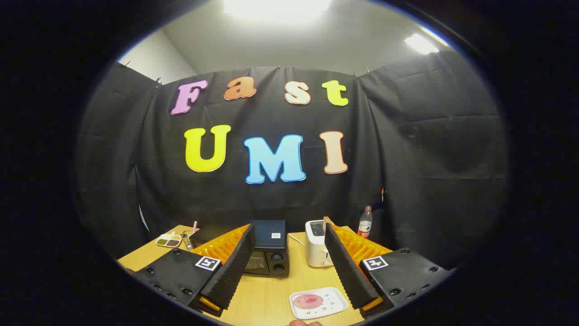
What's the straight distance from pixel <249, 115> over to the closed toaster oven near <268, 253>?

roughly 31.1 in

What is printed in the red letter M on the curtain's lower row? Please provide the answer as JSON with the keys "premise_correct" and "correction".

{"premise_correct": false, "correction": "The letter M on the curtain is blue, not red, and nothing legible is printed in it."}

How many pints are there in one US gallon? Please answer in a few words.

Eight pints.

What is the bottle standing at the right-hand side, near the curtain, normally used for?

It is normally used for holding a liquid, such as a drink.

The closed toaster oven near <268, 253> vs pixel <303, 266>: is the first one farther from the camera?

No

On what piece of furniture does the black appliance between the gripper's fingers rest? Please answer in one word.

Table

